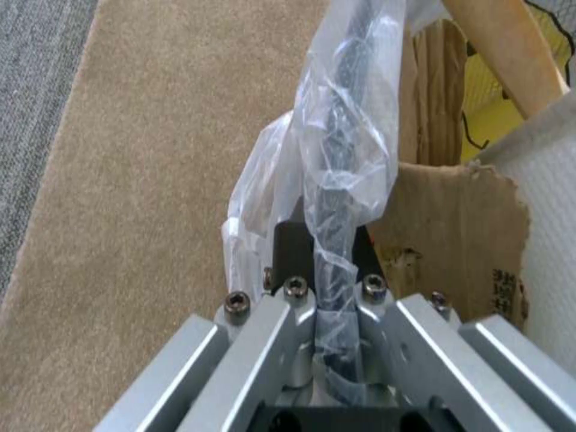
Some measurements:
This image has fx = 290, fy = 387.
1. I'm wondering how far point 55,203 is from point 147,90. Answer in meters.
0.16 meters
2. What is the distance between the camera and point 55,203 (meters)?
0.35 meters
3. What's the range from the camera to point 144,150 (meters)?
0.39 meters
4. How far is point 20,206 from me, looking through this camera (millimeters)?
348 millimeters
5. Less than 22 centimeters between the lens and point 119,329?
no
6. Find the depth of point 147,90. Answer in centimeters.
42 centimeters
